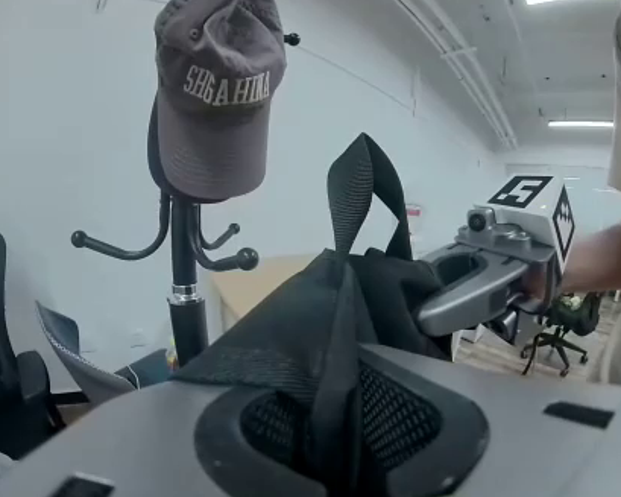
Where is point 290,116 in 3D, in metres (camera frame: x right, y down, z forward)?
(-0.136, -0.838, 1.317)

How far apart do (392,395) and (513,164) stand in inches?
225.10

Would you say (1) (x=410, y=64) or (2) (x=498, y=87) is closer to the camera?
(1) (x=410, y=64)

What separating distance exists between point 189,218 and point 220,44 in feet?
0.632

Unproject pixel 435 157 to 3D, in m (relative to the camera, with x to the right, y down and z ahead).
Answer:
(1.513, -1.098, 2.416)

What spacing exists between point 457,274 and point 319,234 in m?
1.446

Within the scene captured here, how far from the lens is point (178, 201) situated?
256mm

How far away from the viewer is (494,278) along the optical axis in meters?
0.150

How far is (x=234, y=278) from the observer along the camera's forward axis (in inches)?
42.80

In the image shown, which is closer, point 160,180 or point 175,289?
point 160,180

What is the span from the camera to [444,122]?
8.004ft

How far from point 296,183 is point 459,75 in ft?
8.220

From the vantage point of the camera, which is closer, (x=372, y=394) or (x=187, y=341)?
(x=372, y=394)

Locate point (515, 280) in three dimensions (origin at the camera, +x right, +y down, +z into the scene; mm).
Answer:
(171, 31, 151)

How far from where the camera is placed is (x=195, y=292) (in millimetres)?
296

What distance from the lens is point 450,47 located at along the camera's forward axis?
158.6 cm

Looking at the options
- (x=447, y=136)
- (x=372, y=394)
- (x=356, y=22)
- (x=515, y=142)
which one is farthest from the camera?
(x=515, y=142)

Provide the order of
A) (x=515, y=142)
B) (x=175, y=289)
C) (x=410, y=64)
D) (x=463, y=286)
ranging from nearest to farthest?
(x=463, y=286), (x=175, y=289), (x=410, y=64), (x=515, y=142)

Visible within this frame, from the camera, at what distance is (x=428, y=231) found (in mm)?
2528

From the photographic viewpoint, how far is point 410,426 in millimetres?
65

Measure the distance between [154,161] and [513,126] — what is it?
18.609ft

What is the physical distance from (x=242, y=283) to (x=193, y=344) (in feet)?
2.488

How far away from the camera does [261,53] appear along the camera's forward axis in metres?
0.165
